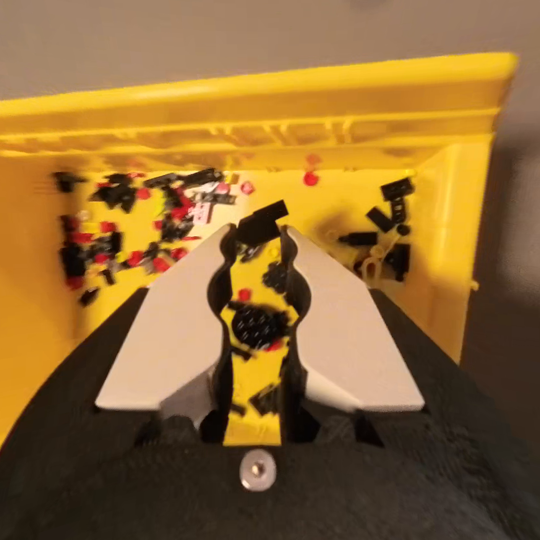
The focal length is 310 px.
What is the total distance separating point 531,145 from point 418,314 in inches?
4.08

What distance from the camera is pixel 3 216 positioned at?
20.5 cm

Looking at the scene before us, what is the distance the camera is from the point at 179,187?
211 millimetres

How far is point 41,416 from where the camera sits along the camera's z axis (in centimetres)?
6.1

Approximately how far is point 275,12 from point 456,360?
0.212 m

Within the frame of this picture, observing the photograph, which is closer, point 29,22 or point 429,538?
point 429,538

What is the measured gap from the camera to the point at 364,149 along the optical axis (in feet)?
0.452

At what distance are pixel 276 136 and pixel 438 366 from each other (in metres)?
0.101

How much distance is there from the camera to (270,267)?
19.8 cm

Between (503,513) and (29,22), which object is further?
(29,22)

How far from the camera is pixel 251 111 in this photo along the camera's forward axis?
0.348 ft

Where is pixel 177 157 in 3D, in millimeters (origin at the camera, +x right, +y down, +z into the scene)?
(-53, -65, 172)

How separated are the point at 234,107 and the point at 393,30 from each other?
0.124 meters

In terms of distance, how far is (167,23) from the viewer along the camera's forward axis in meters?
0.197

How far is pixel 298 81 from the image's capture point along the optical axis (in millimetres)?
87

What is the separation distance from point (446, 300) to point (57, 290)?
27.2cm

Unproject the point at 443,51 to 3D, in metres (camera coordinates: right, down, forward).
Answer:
(0.091, -0.115, 0.160)

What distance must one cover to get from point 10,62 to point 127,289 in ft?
0.678

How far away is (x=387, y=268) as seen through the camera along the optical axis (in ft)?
0.602

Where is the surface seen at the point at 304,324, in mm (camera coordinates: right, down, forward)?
(9, 14, 84)
